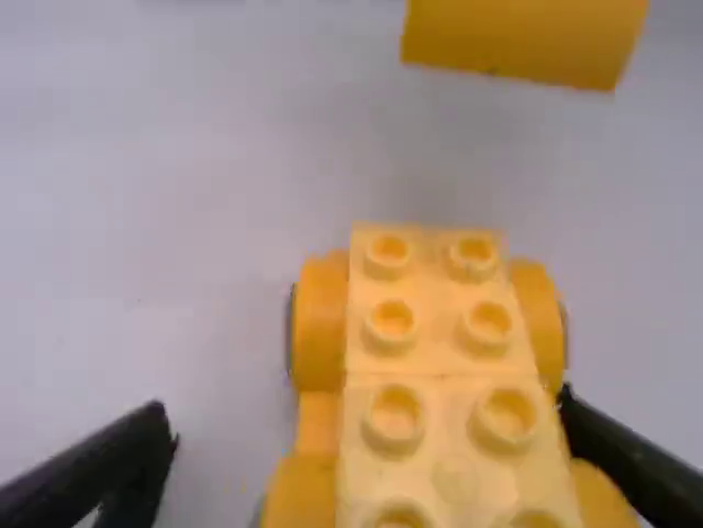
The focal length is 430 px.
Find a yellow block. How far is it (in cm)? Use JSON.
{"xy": [575, 43], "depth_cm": 6.8}
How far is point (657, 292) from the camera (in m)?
0.133
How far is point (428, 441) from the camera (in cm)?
6.2
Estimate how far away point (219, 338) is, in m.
0.123
